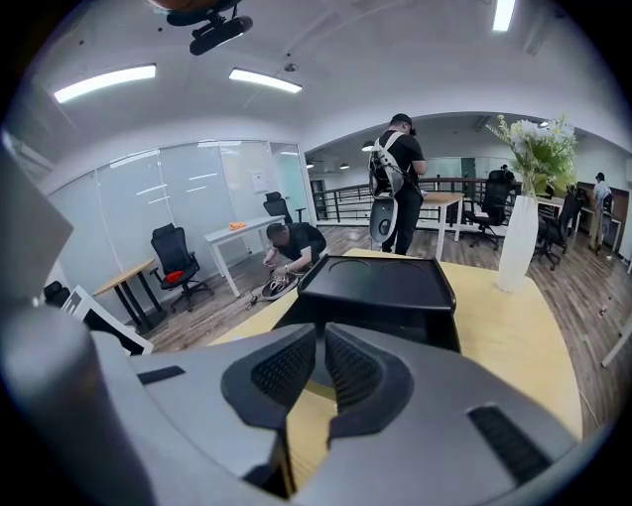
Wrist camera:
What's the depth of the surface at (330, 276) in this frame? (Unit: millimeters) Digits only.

264

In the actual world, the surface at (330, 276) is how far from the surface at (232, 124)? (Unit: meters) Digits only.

3.476

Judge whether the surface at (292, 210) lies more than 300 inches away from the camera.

No.

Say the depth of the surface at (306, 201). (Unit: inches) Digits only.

151.7

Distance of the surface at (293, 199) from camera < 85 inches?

No.

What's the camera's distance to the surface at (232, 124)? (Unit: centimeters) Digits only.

212.0

